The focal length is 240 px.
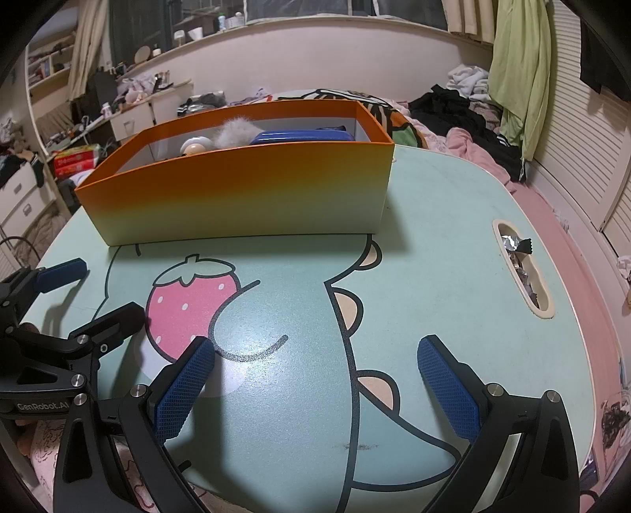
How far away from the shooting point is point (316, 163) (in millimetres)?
122

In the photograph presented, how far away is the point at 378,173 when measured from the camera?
5.04 inches

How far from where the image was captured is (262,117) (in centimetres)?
20.3

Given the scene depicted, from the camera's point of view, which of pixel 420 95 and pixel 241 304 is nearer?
pixel 241 304

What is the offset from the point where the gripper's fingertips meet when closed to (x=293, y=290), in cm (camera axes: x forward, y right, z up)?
(0.8, -1.3, 2.4)

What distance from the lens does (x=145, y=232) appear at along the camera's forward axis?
15.7 cm

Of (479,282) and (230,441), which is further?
(479,282)

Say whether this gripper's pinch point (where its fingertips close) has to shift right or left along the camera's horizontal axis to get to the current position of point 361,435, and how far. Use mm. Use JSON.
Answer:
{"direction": "right", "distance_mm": 19}

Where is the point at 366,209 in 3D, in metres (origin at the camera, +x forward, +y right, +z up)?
(0.148, 0.032, 0.037)

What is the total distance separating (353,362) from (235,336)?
0.201 feet

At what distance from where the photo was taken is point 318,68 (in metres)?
0.993

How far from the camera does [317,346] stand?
0.115 m

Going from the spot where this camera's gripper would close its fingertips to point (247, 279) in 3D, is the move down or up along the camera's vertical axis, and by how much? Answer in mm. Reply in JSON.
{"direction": "up", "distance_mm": 30}

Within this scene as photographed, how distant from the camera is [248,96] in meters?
1.160

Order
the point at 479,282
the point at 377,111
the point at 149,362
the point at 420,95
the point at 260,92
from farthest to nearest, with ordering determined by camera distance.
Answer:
the point at 260,92, the point at 420,95, the point at 377,111, the point at 479,282, the point at 149,362

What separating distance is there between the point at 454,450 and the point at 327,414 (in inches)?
2.58

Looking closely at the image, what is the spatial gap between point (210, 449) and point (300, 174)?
14.7 centimetres

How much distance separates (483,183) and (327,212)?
8.59 inches

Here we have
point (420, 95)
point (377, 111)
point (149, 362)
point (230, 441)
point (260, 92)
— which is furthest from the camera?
point (260, 92)

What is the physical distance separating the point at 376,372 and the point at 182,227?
0.514 feet

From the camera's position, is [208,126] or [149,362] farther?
[208,126]

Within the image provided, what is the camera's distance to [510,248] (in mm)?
160

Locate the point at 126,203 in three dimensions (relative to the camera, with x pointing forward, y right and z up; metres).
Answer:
(0.134, -0.139, 0.048)

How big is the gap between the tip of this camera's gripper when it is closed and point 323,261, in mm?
47

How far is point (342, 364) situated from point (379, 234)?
0.095 metres

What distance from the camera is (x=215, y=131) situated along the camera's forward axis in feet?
0.700

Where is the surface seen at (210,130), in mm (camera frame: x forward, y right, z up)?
(212, -112, 148)
